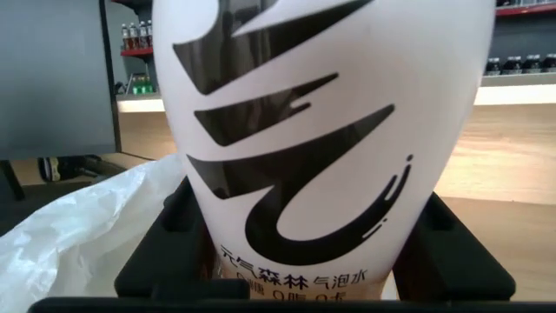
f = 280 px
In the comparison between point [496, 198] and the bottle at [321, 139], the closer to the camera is the bottle at [321, 139].
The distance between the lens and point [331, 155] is 54 mm.
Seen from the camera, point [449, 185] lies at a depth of 431 mm.
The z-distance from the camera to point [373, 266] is 76 mm.
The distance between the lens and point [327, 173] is 56 mm.
